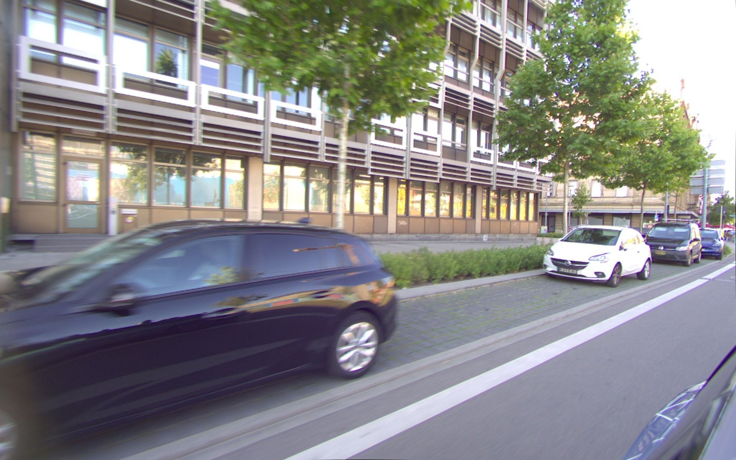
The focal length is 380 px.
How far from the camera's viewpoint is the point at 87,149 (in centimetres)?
1225

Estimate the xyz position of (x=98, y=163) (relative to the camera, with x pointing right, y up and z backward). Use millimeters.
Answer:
(-8643, 1938, -12439)

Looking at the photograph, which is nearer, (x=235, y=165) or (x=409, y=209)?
(x=235, y=165)

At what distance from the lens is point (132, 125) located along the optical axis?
11898 mm

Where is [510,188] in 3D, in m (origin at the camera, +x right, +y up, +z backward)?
(10.34, 2.53, -26.79)

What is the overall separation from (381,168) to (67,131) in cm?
1179

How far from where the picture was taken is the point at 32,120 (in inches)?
411

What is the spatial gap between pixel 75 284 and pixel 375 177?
1745cm

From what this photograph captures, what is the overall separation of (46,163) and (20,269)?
11099 mm

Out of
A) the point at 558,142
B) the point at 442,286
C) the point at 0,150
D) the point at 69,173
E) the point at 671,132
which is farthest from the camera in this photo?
the point at 671,132

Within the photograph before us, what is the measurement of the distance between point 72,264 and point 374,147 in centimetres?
1572

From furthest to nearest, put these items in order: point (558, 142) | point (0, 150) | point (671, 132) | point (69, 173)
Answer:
point (671, 132)
point (558, 142)
point (69, 173)
point (0, 150)

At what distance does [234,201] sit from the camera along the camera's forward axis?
49.7 feet

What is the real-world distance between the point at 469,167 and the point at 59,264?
21332mm

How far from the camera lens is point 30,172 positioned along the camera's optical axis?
37.6 ft

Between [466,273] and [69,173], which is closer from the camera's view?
[466,273]

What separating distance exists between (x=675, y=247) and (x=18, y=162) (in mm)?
23440

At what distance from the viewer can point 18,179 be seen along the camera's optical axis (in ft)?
36.6

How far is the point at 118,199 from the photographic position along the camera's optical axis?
12.8 metres

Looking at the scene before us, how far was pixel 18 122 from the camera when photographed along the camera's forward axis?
11.1m

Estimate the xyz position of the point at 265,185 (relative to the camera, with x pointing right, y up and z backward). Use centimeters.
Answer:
(-413, 164, -1609)

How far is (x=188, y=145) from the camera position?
13905mm

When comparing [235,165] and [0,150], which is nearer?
[0,150]
